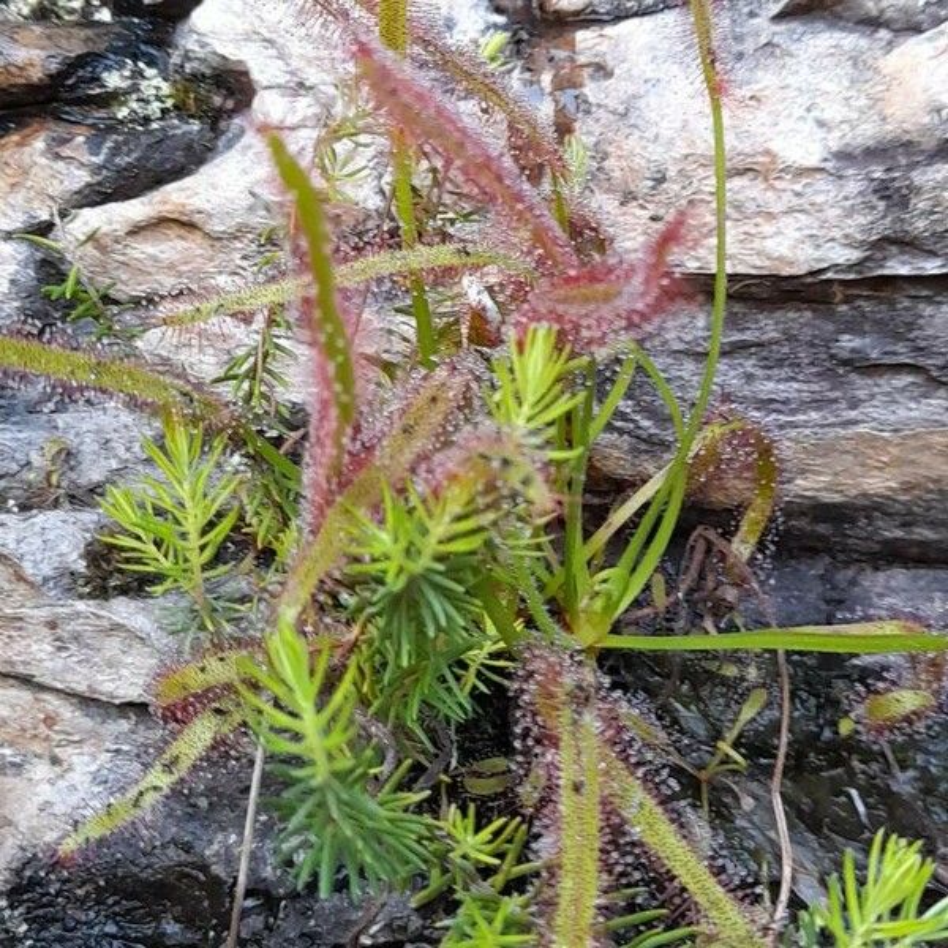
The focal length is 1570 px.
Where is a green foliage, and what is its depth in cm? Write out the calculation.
Location: (346, 278)
Edge pixels: (160, 319), (517, 259)
Apparent size = √((517 - 160)² + (319 - 259)²) = 362 px
Actual size ≈ 6.4 cm
Distance from the camera = focal length × actual size / apparent size = 1570 × 6.4 / 362 = 27.8 cm
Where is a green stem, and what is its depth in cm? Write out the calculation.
Location: (408, 244)
Edge pixels: (395, 135), (428, 365)
Apparent size = √((428 - 395)² + (365 - 135)²) = 232 px
Actual size ≈ 4.3 cm
Distance from the camera = focal length × actual size / apparent size = 1570 × 4.3 / 232 = 29.1 cm
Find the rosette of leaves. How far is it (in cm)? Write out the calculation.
Location: (329, 771)
Edge pixels: (269, 635), (379, 885)
Apparent size = √((379 - 269)² + (885 - 635)²) = 273 px
Actual size ≈ 4.1 cm
Distance from the camera = focal length × actual size / apparent size = 1570 × 4.1 / 273 = 23.6 cm
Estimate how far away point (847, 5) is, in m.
0.327
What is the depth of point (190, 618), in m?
0.291
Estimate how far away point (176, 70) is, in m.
0.372
